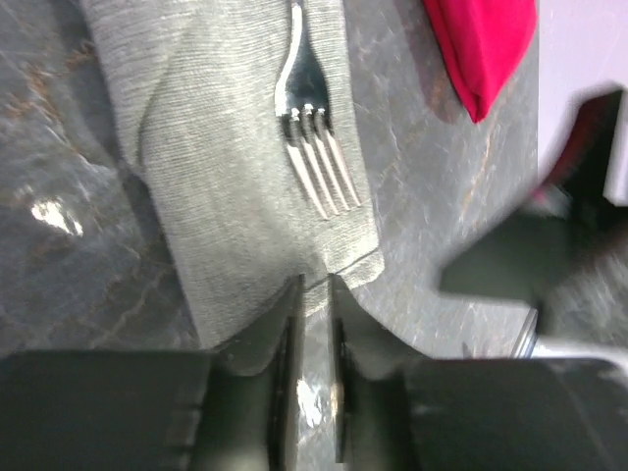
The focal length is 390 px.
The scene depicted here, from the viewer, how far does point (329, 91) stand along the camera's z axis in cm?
14.2

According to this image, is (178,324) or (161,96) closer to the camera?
(161,96)

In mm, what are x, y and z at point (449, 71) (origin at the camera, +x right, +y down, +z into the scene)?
(86, -109, 252)

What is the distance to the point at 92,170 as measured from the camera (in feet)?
0.332

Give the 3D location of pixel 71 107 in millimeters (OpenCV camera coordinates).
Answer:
(-62, -33, 95)

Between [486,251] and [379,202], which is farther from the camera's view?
[379,202]

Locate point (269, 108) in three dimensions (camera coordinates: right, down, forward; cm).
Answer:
(-1.6, -4.2, 12.6)

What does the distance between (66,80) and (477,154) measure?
29.6cm

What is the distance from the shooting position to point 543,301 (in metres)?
0.162

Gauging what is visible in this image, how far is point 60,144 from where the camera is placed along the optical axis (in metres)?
0.095

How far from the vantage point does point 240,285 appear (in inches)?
4.84

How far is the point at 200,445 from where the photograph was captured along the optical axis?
36mm

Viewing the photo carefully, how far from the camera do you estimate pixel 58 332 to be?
100mm

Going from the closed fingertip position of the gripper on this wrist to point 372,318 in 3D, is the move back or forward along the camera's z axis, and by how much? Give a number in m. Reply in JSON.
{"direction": "back", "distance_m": 0.046}

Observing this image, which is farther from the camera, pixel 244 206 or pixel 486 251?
pixel 486 251

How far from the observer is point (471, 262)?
0.157 meters

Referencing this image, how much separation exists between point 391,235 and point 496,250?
0.241 ft

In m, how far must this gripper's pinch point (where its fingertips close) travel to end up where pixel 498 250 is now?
0.078

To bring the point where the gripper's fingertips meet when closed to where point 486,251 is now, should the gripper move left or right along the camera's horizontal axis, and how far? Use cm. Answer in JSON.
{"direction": "right", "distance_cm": 7.0}

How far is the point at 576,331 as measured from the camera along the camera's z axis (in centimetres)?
15.8

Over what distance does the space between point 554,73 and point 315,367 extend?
46.3 cm

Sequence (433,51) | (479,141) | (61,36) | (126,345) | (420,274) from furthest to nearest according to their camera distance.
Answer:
(479,141) > (420,274) > (433,51) > (126,345) > (61,36)

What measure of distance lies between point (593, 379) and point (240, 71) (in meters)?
0.113

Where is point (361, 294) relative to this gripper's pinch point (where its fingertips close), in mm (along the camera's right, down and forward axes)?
(24, 13, 60)

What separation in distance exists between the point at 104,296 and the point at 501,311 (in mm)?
435

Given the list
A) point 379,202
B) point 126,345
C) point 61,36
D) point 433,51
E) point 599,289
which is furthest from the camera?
point 433,51

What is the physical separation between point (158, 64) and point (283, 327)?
0.072 m
